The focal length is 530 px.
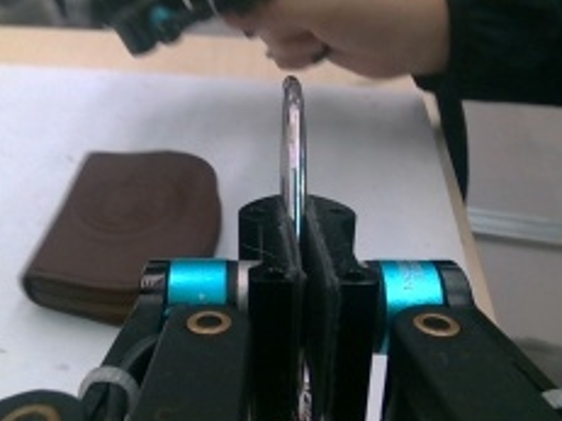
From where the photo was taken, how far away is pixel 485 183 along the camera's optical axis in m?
1.379

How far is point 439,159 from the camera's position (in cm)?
36.1

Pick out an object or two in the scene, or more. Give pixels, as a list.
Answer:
- ring (290, 137)

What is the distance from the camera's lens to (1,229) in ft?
0.948

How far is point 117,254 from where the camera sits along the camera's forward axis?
242 mm

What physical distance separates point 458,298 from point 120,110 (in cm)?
34.7

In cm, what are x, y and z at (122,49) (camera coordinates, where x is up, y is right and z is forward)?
(14.7, -14.5, 48.2)

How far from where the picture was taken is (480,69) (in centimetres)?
32.0

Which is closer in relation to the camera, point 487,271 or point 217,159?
point 217,159

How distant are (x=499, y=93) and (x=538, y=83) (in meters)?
0.021

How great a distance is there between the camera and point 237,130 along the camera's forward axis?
14.79 inches

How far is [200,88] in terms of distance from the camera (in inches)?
16.37

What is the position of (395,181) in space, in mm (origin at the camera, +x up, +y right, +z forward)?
(18, 72, 341)

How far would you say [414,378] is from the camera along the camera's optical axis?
2.67 inches

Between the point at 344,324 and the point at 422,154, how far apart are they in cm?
30.2

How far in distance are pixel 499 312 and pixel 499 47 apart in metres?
0.868

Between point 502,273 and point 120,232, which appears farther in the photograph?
point 502,273
